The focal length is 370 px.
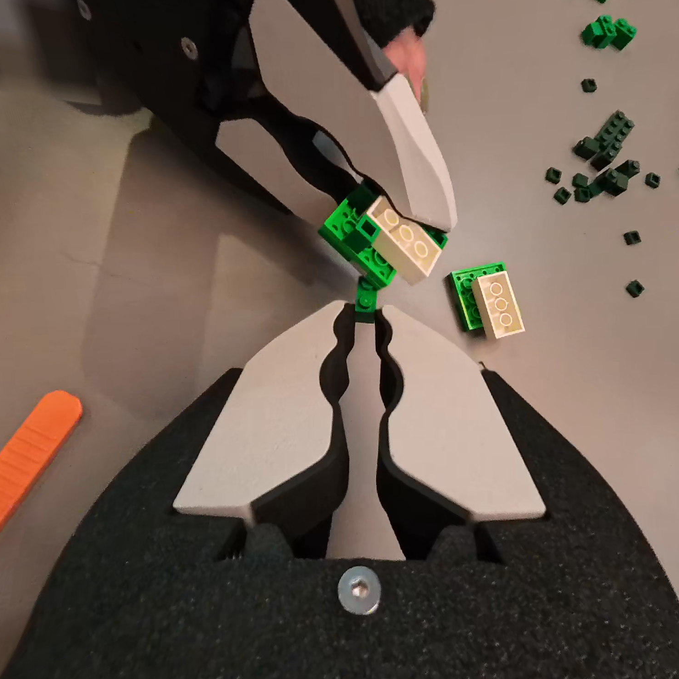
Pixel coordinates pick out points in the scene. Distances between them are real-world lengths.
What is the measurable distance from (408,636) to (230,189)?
19.1 centimetres

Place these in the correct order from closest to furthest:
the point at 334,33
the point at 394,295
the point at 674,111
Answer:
1. the point at 334,33
2. the point at 394,295
3. the point at 674,111

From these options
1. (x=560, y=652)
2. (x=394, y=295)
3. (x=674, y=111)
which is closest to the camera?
(x=560, y=652)

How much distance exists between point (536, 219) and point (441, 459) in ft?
0.644

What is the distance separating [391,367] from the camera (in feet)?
0.316

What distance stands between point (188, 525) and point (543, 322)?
0.657 ft

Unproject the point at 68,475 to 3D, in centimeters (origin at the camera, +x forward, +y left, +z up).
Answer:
(15.6, 10.7, -5.4)

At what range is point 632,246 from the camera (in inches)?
8.60

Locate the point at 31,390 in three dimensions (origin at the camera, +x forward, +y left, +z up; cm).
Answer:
(15.9, 12.4, -2.1)

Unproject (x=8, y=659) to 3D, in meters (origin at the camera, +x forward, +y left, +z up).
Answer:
(0.143, 0.118, -0.115)

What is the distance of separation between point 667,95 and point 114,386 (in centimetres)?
39.1

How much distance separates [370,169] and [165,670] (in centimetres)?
12.9

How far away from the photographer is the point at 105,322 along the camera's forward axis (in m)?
0.168

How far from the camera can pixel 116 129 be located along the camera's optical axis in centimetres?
18.4

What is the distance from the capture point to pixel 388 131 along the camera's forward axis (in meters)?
0.111

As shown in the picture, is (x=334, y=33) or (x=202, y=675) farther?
(x=334, y=33)

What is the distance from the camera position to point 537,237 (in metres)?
0.209

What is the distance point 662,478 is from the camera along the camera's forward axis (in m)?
0.194

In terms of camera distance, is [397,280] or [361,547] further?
[397,280]

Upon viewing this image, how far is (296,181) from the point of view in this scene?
14.6 cm

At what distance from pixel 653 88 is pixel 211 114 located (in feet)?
0.999

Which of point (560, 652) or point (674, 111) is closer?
point (560, 652)

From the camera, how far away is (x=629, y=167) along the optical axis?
217 millimetres
